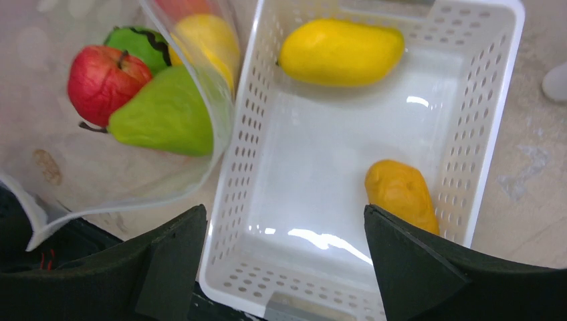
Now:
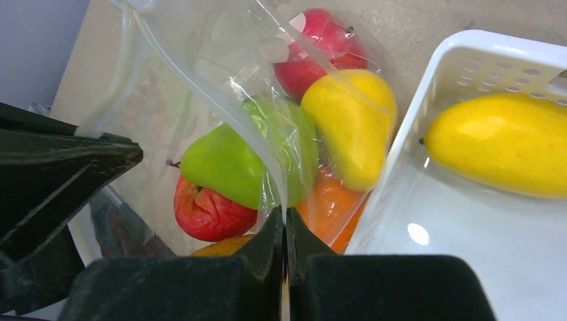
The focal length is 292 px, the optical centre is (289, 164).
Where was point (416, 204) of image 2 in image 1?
[288, 118]
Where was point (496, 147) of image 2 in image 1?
[320, 51]
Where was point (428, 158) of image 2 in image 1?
[287, 80]
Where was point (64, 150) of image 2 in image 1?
moved
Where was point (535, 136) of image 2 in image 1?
[340, 40]
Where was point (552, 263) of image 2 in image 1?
[379, 136]
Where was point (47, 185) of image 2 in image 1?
out of view
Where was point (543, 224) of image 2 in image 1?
[369, 111]
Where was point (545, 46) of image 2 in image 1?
out of view
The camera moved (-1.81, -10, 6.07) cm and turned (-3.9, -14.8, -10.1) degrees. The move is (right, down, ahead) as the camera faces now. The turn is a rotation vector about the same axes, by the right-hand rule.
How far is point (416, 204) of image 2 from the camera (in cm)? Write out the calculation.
In image 1: (288, 118)
Lens distortion: small
With the camera's turn undone = (288, 118) rotated by (3.9, 14.8, 10.1) degrees = (376, 103)
Shift in y = 103 - 204 = -101 px
Pixels from centre = 103 - 164 = -61 px
Depth = (focal length · move down - pixels from centre · move ahead) / shift = (292 · (-10) - (-61) · 6.07) / (-101) = (-2920 - (-370.27)) / (-101) = -2549.73 / (-101) = 25.2 cm
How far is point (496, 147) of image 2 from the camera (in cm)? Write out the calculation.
In image 1: (320, 51)
Lens distortion: small
With the camera's turn undone = (320, 51) rotated by (3.9, 14.8, 10.1) degrees = (426, 33)
Shift in y = 33 - 147 = -114 px
Pixels from centre = 33 - 164 = -131 px
Depth = (focal length · move down - pixels from centre · move ahead) / shift = (292 · (-10) - (-131) · 6.07) / (-114) = (-2920 - (-795.17)) / (-114) = -2124.83 / (-114) = 18.6 cm
